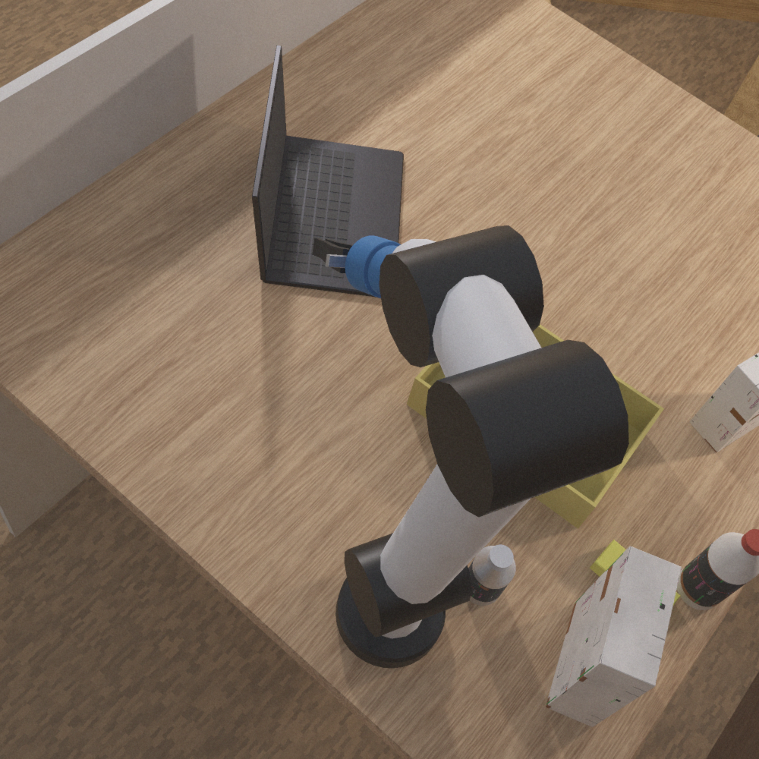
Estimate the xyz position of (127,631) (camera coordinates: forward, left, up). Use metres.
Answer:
(2.074, 0.534, -0.533)

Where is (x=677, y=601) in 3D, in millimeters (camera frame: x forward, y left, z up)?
(1329, -404, -301)

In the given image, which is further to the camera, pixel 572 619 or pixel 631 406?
pixel 631 406

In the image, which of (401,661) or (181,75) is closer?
(401,661)

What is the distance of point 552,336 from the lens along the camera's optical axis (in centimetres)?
143.6

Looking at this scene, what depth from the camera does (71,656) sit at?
2031 millimetres

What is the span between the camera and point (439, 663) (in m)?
1.241

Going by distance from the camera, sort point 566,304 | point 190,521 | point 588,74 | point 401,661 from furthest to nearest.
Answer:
1. point 588,74
2. point 566,304
3. point 190,521
4. point 401,661

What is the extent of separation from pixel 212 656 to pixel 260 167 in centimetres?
114.5

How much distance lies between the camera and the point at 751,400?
53.10 inches

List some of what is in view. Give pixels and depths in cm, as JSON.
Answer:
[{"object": "bottle", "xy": [719, 570], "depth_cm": 123.1}]

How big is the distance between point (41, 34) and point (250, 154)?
1.664 meters

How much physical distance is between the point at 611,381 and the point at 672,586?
19.32 inches

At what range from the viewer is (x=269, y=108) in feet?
4.672

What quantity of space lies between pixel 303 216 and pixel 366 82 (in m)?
0.351

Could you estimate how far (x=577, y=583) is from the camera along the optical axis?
1.322 meters

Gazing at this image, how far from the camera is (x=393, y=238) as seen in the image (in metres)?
1.569

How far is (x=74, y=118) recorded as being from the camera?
4.684 ft
